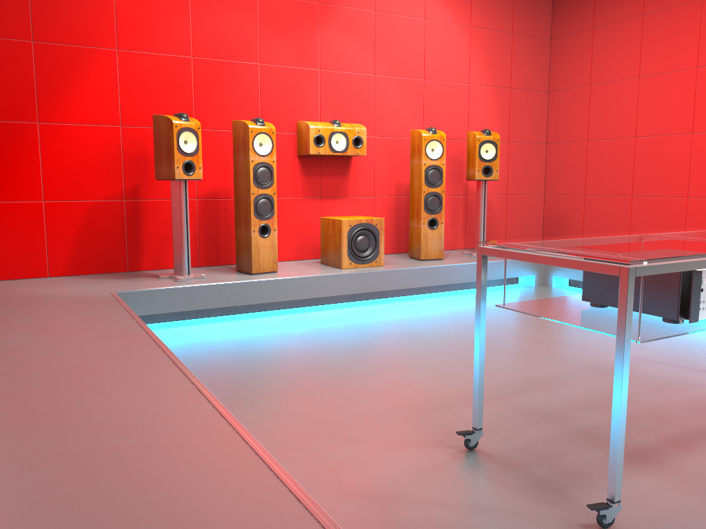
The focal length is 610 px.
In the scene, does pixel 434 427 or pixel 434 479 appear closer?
pixel 434 479

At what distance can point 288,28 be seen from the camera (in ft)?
15.2

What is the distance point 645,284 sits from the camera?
177 centimetres

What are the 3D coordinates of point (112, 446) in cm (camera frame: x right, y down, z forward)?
(-57, 44, 146)

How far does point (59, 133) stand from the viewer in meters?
3.97

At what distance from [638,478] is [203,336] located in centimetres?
240

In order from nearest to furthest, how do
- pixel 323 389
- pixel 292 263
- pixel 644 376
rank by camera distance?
pixel 323 389
pixel 644 376
pixel 292 263

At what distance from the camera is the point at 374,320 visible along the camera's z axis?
389cm

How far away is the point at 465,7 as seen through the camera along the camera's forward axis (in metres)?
5.40

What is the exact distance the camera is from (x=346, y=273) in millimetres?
4218

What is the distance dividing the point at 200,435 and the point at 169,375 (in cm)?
52

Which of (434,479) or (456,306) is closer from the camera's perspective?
(434,479)

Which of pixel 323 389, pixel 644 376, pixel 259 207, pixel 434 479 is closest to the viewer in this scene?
pixel 434 479

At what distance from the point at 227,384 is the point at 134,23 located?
2.74m

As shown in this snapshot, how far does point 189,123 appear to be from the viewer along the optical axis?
3.83 metres

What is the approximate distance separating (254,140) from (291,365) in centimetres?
174

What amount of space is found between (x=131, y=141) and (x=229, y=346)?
1787 millimetres

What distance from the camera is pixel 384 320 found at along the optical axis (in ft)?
12.8

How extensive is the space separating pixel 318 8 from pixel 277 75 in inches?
25.1

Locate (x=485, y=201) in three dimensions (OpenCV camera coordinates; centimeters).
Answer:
(111, -53, 511)

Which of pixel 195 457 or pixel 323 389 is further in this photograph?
pixel 323 389

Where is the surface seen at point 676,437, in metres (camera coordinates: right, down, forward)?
(1.12, 0.60, 2.11)

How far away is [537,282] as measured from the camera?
5129mm
